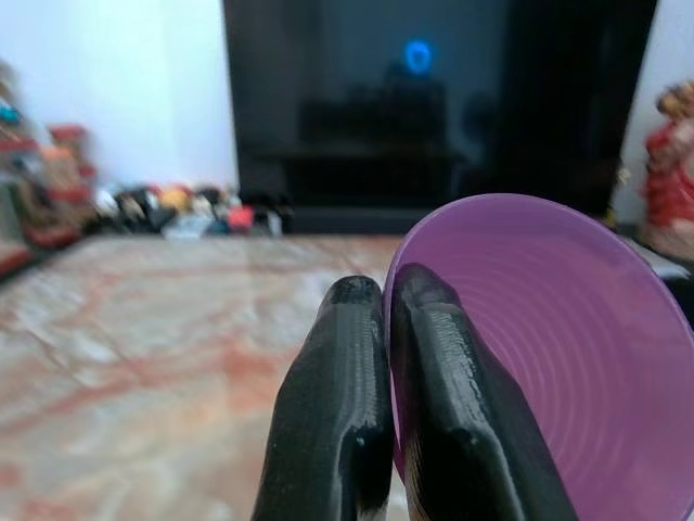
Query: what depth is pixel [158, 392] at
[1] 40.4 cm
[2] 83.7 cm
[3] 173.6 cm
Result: [1] 40.4 cm
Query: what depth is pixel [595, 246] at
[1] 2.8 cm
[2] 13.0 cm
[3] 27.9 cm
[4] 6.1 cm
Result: [2] 13.0 cm
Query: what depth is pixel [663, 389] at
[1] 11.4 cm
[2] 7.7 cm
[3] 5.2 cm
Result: [1] 11.4 cm
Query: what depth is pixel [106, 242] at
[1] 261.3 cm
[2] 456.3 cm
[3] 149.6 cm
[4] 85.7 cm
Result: [4] 85.7 cm
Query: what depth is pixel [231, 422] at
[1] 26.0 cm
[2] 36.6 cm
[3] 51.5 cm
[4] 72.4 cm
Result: [2] 36.6 cm
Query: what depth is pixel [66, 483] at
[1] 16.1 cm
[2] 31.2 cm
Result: [2] 31.2 cm
